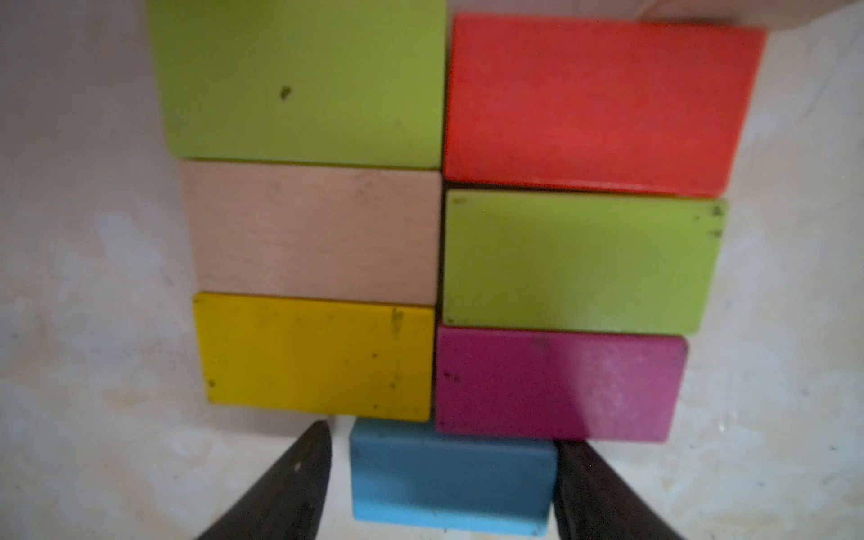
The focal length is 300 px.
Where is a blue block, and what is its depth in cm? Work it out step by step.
Position in the image: (448, 477)
Edges: (350, 467), (554, 487)
Span in pixels = √((554 - 350)² + (487 - 467)²) = 205 px
Physical span ≈ 5.6 cm
Distance from the camera = focal length × physical span / span in pixels = 300 × 5.6 / 205 = 8.2 cm
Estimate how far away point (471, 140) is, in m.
0.063
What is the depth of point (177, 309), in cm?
9.2
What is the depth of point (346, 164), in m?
0.066
